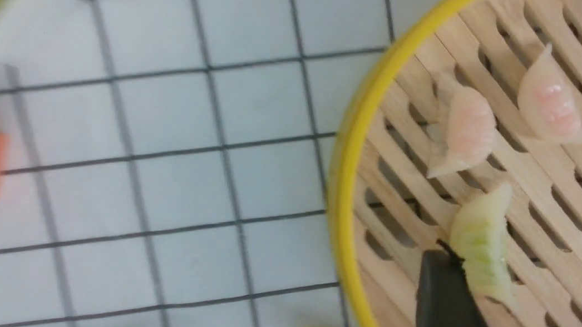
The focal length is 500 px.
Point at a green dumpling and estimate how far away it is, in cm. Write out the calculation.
Pixel: (481, 249)
Edges: (480, 193), (482, 294)
Span in the image = √((482 - 480)² + (294 - 193)²) = 101 px
Real span ≈ 5.1 cm
Depth = focal length × real span / span in the image = 500 × 5.1 / 101 = 25.2 cm
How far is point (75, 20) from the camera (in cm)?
25.7
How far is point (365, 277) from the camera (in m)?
0.251
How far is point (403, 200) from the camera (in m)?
0.252
